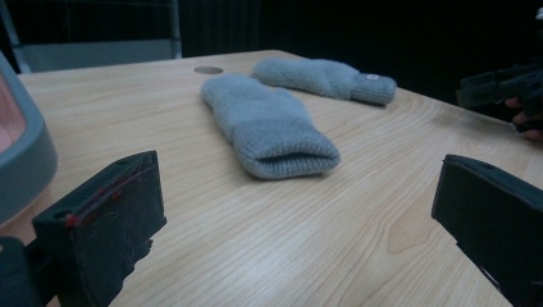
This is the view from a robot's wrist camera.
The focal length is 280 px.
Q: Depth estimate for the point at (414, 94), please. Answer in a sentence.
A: The camera is 19.2in from the point at (414, 94).
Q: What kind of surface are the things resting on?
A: A light wood-grain tabletop
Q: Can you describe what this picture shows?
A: Two fuzzy grey knitted items lie on a table between a gripper's dark jaws, with part of a rounded grey and pink container at the left edge.
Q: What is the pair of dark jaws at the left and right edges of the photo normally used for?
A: They are used to grasp and hold objects.
